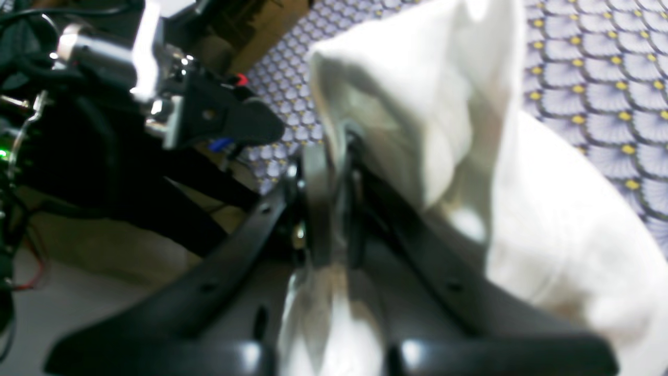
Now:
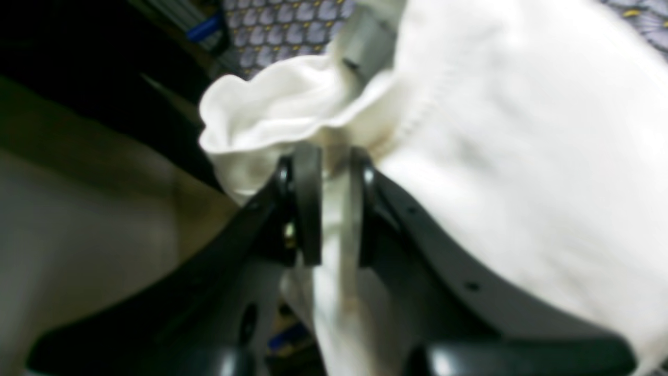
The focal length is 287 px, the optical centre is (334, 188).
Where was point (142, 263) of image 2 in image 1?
hidden
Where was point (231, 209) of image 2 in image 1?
hidden
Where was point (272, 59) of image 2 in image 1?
[279, 169]
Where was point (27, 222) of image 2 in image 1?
[47, 324]
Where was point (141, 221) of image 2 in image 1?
hidden
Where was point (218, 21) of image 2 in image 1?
[231, 138]
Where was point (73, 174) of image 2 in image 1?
[93, 271]
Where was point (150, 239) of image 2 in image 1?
hidden
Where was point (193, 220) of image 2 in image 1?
hidden
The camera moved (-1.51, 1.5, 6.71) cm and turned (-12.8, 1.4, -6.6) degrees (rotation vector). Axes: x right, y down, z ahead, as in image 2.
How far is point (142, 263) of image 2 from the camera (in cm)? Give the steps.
Same point in image 1: hidden, so can't triangulate
Depth ≈ 127.2 cm
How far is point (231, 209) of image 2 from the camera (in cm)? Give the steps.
Same point in image 1: hidden, so can't triangulate
Depth ≈ 135.7 cm
